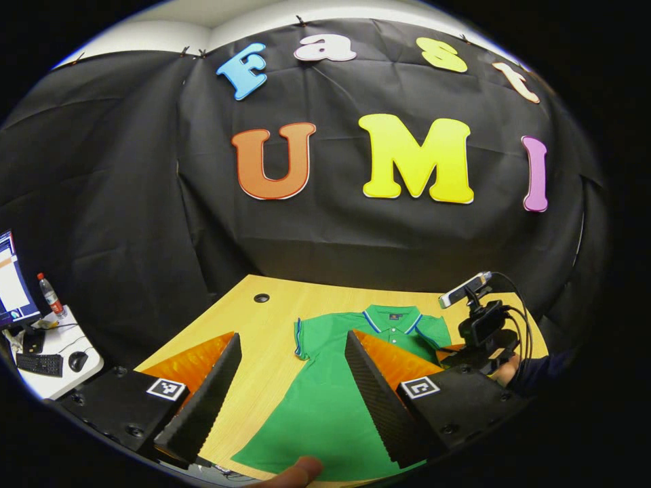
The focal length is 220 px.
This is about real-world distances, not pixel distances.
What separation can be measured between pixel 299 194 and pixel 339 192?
0.127m

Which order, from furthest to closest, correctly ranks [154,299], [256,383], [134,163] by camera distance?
[154,299] > [134,163] > [256,383]

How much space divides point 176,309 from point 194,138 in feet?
2.609

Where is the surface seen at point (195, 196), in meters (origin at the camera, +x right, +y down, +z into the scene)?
(-0.496, -0.214, 0.715)

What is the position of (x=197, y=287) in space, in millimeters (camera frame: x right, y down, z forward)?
(-540, 212, 792)

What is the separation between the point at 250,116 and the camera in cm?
61.3

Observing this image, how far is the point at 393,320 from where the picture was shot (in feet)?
1.756

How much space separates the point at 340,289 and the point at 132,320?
818mm

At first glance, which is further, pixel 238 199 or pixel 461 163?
pixel 238 199

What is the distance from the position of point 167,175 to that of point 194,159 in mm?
129

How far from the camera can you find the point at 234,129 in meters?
0.639

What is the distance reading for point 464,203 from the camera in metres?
0.550

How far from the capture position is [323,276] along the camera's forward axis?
0.741 metres

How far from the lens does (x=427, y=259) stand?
0.631 metres

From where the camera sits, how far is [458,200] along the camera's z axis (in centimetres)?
54.8

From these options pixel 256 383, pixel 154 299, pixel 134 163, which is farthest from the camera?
pixel 154 299

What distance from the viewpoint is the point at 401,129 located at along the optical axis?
528 mm

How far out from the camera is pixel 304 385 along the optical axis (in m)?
0.343

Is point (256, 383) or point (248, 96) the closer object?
point (256, 383)

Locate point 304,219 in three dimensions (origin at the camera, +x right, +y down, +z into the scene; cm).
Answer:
(-6.4, -8.9, 68.0)

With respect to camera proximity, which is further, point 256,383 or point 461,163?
point 461,163

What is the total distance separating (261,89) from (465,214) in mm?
834

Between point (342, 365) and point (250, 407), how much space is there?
0.216 metres
